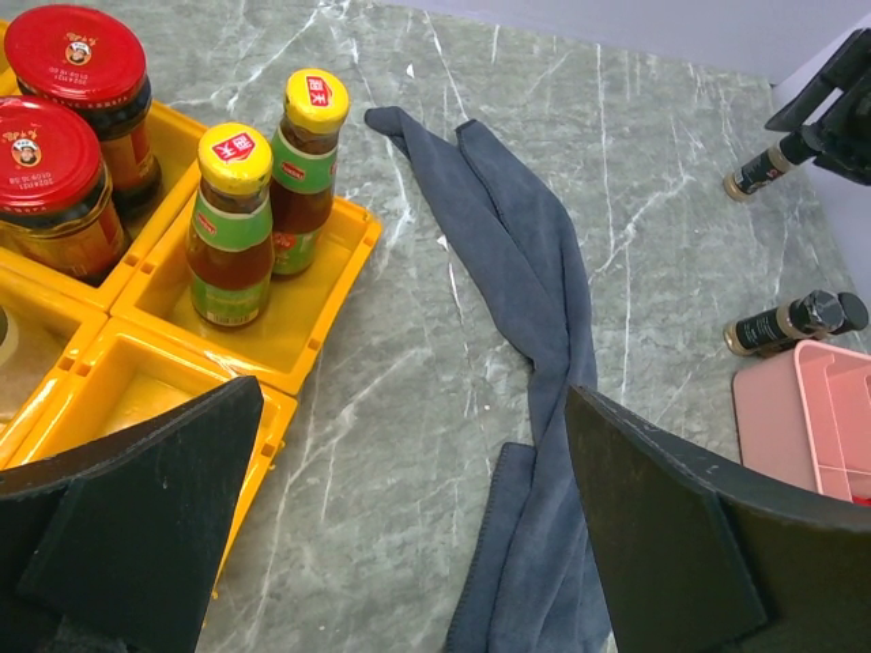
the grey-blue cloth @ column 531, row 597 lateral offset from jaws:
8.0 cm right
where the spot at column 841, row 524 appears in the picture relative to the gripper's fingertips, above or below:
Below
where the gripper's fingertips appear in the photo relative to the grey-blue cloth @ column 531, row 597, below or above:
Above
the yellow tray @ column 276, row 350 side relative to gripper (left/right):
Left
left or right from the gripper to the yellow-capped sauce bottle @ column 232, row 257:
Left
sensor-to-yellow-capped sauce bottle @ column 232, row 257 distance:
29.8 cm
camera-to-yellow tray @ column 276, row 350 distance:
41.0 cm
